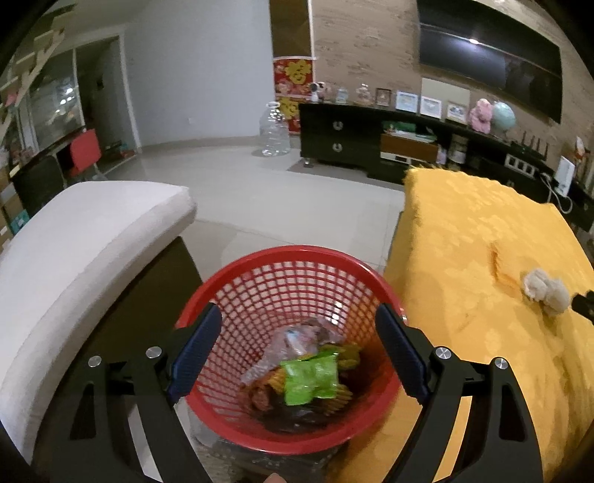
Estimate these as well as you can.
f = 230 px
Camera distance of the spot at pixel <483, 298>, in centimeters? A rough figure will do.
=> About 19 centimeters
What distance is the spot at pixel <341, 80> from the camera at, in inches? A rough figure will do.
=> About 53 inches
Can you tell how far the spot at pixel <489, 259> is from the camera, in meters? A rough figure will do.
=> About 0.24 meters
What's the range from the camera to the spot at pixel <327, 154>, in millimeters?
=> About 1333 millimeters
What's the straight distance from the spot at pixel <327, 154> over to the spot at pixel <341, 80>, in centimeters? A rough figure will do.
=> About 67 centimeters
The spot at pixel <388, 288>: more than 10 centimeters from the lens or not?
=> Yep
